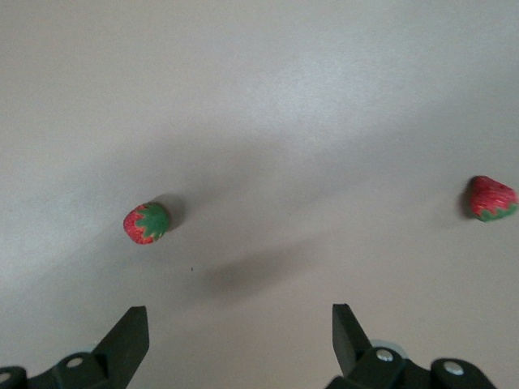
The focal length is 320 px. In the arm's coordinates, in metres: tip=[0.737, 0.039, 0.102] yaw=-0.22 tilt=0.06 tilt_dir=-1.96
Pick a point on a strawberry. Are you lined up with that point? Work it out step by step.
Strawberry: at (495, 202)
Spot straight below the gripper: (248, 243)
Error right in the image ≈ 0.194 m
Error up in the image ≈ 0.038 m
Image right, in the arm's axes = (cos(yaw), sin(yaw)) = (cos(-0.22), sin(-0.22)) = (0.976, -0.218)
Image up, in the arm's axes = (-sin(yaw), cos(yaw)) = (0.218, 0.976)
Move = error right * image right + error up * image up = 0.194 * (0.976, -0.218) + 0.038 * (0.218, 0.976) = (0.198, -0.005) m
Goal = tip + move = (0.737, 0.039) + (0.198, -0.005) = (0.935, 0.034) m
Distance to move = sqrt(0.198^2 + (-0.005)^2) = 0.198 m
Lined up (within 0.02 m)? 0.198 >= 0.02, so no
